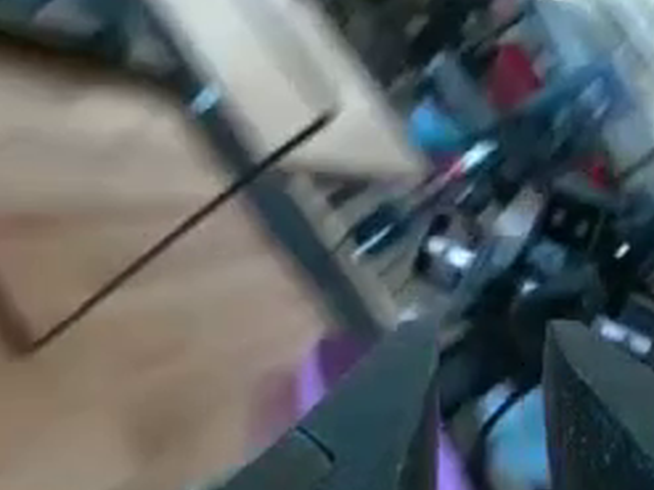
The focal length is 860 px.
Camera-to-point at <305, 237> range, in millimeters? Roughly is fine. ~806 mm.
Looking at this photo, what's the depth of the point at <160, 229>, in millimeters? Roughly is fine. ~602 mm.
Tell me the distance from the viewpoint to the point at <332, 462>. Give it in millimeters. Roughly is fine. ~69 mm.
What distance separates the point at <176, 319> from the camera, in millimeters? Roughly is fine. ~541 mm.
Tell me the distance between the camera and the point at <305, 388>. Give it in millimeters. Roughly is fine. ~613 mm.
